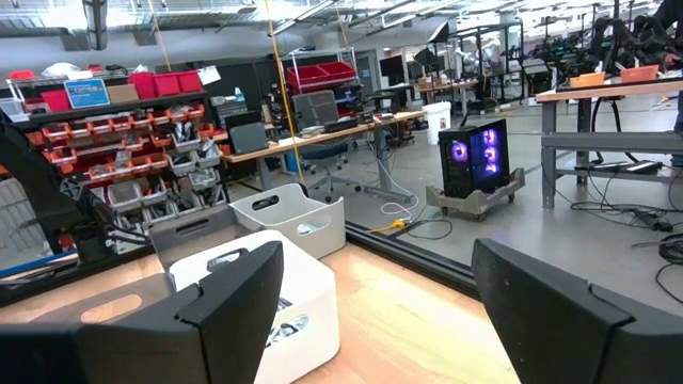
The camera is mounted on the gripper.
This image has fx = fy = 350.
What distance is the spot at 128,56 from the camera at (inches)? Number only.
146.7
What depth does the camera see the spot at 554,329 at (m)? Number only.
0.070
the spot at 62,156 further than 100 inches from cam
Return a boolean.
false
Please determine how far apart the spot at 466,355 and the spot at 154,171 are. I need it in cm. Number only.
189.4
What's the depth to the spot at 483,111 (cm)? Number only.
429.1
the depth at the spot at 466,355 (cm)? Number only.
30.7
